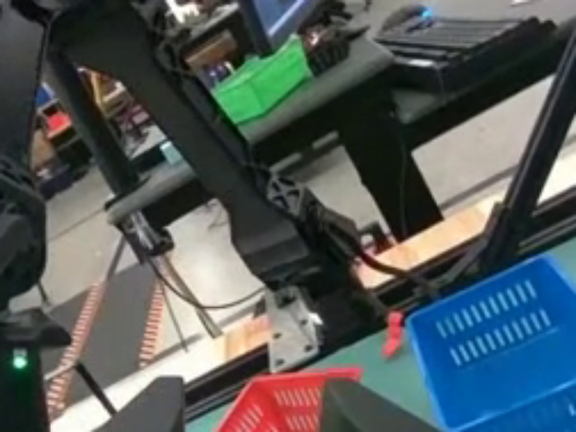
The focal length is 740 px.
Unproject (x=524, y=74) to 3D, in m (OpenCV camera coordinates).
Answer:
(0.295, -0.178, 1.008)

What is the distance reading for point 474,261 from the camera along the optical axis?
672 millimetres

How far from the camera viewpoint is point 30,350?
0.345 meters

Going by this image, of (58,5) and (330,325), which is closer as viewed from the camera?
(58,5)

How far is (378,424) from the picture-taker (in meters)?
0.088

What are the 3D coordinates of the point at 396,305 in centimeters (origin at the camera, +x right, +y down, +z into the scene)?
(10.0, 8.5, 71.5)

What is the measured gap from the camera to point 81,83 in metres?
1.053

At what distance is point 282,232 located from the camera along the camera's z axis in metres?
0.629

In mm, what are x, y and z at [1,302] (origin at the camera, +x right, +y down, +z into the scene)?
(-135, 41, 333)

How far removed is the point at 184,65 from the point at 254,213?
13.9 centimetres

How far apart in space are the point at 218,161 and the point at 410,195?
53.3 cm

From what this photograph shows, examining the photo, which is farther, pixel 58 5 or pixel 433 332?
pixel 433 332

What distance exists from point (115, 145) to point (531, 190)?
627 millimetres

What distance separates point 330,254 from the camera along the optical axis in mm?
670

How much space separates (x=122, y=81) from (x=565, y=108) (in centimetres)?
35.5

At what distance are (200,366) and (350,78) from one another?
45.7cm

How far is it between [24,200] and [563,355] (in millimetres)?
392

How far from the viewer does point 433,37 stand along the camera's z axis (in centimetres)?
115.7

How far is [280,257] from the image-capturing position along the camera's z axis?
0.642 m

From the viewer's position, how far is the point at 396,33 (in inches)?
51.49
